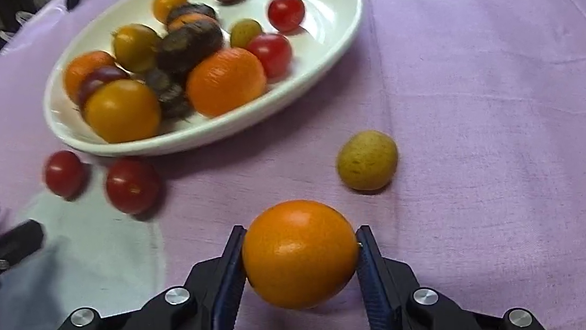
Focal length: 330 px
<question>If the robot picked up the dark wrinkled fruit at (187,45), would it need to carry it left or right to reach the yellow-green fruit at (367,160)?</question>
<answer>right</answer>
<question>Is the yellow-green fruit at (367,160) wider than what fits between fingers that open to 5.2cm?</question>
<answer>no</answer>
<question>In screen terms, is the white oval plate at (328,28) up or down from the yellow-green fruit at (367,160)?</question>
<answer>up</answer>
<question>which direction does the dark wrinkled fruit at (187,45) need to be dragged to reach the white oval plate at (328,28), right or left?</question>
<answer>right</answer>
<question>which way does the yellow-green fruit at (367,160) move in the image to get to the dark wrinkled fruit at (187,45), up or down?</question>
<answer>up</answer>
